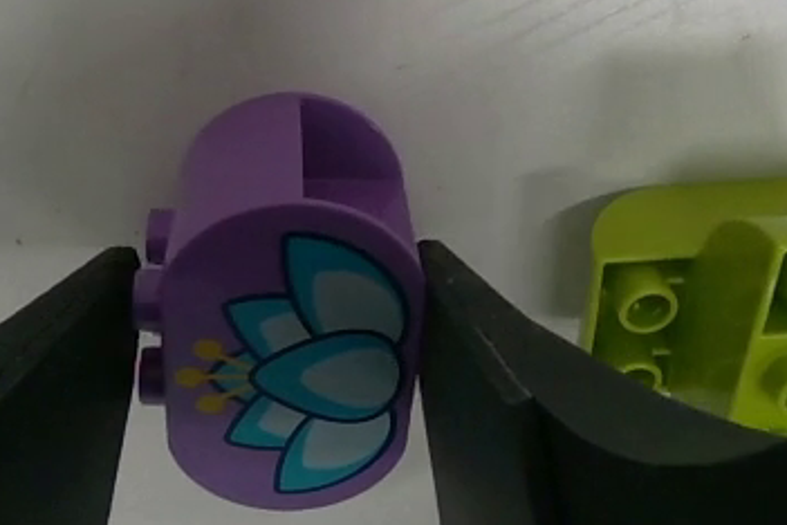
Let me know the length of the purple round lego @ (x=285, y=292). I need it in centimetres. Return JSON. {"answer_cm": 6.7}
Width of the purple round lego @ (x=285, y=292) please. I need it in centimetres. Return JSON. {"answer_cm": 4.0}
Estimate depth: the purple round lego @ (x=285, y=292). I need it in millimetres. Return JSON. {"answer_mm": 123}
